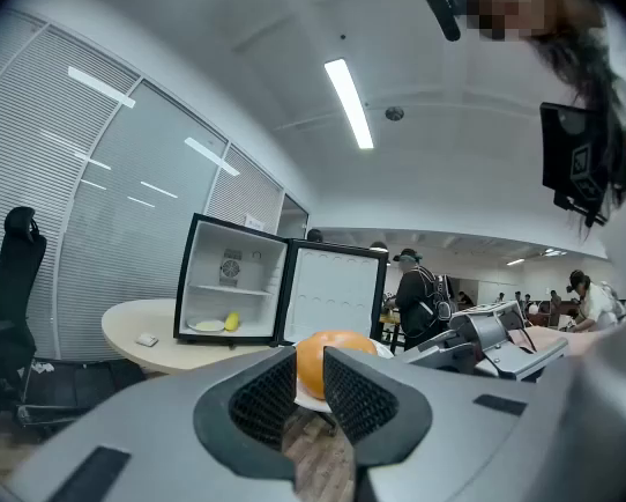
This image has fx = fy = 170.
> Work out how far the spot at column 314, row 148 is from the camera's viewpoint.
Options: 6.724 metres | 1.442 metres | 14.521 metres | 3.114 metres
3.114 metres
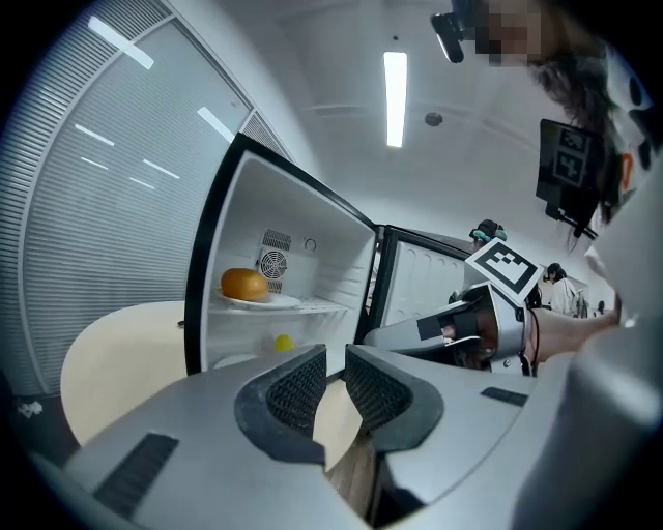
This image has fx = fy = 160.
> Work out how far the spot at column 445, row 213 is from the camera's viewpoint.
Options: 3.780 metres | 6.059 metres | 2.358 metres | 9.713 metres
2.358 metres
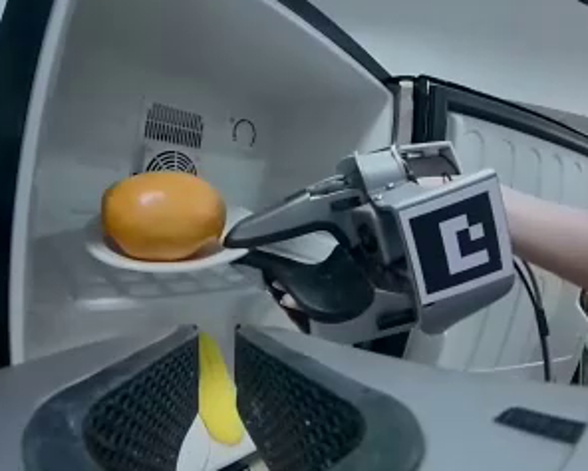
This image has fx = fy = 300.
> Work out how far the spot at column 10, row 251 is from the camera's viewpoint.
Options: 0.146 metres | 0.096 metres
0.096 metres
